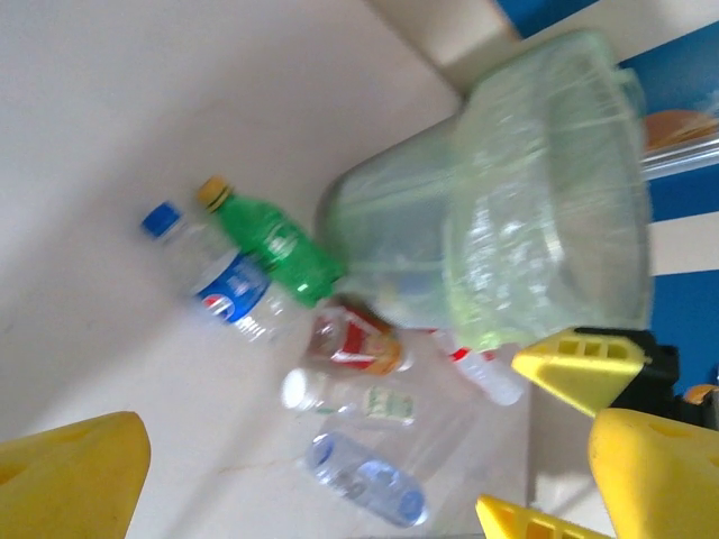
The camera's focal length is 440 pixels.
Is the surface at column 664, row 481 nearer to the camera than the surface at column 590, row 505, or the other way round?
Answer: the surface at column 664, row 481
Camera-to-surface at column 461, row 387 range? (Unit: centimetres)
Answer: 67.2 cm
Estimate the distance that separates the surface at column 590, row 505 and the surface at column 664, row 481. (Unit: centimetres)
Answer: 85.8 cm
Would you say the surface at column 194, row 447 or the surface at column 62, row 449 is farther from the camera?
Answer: the surface at column 194, row 447
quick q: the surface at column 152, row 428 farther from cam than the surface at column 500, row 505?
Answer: yes
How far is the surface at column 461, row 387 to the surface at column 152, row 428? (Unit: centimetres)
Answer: 45.1 cm
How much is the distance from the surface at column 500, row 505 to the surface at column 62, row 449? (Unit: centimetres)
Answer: 17.3 cm
